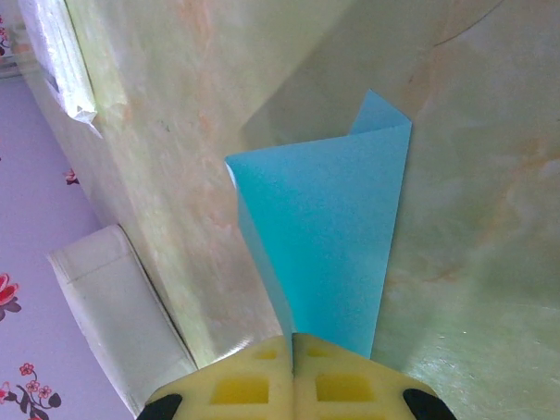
Depth comparison between the spot at x=85, y=111 and the spot at x=284, y=212: which is farther?

the spot at x=85, y=111

Depth comparison between the spot at x=314, y=339 and the spot at x=324, y=204: which is farther?

the spot at x=324, y=204

Depth comparison between the spot at x=184, y=167 and the spot at x=43, y=409: which is farther?

the spot at x=43, y=409

Work out how far the spot at x=540, y=119 is from the camera's viewpoint.

roughly 7.0 centimeters

how far between the spot at x=43, y=409 and the spot at x=284, y=212

roughly 72.8 centimeters

